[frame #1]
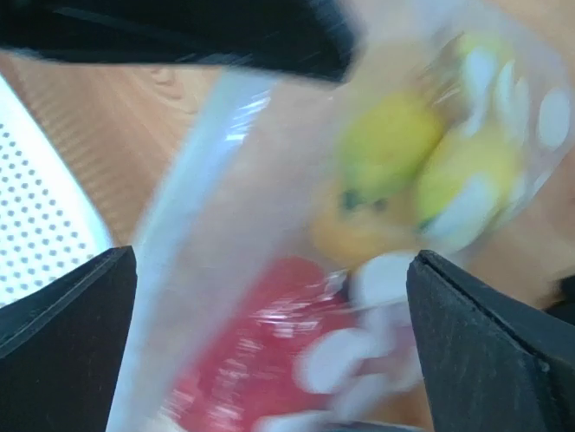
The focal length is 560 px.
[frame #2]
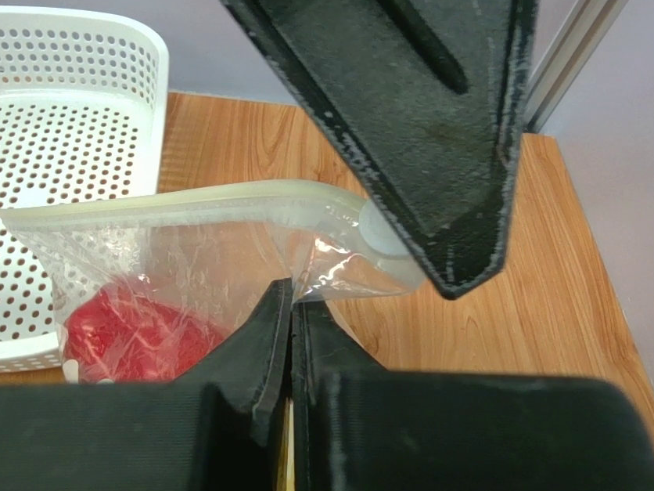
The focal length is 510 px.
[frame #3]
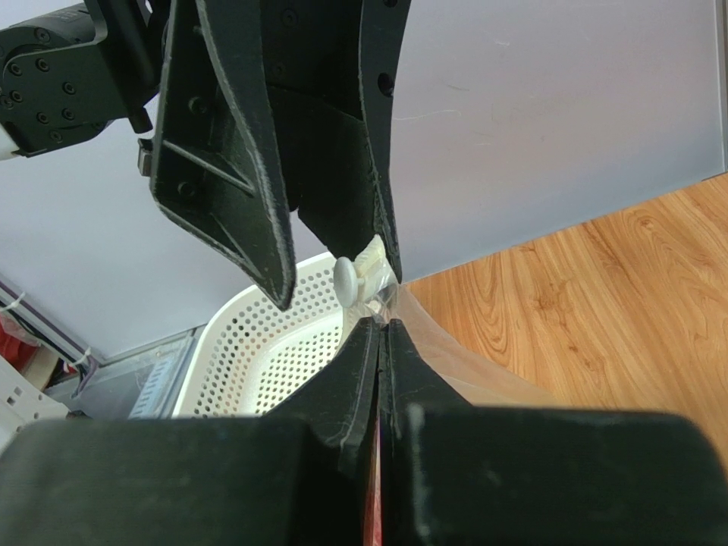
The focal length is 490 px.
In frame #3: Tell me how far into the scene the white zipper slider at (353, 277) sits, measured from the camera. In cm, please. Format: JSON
{"value_cm": 16.3}
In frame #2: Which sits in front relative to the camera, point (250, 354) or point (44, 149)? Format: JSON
{"value": "point (250, 354)"}
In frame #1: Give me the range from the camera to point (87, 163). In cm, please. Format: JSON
{"value_cm": 44.8}
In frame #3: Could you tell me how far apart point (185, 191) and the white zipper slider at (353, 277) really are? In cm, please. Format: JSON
{"value_cm": 7.0}
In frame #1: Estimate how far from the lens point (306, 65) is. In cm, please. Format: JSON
{"value_cm": 14.0}
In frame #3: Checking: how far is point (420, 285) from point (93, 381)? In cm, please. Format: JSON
{"value_cm": 60.4}
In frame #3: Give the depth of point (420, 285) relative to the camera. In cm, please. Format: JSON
{"value_cm": 63.0}
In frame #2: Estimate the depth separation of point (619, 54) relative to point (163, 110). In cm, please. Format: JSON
{"value_cm": 11.3}
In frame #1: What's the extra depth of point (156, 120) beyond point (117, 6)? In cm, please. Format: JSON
{"value_cm": 32.6}
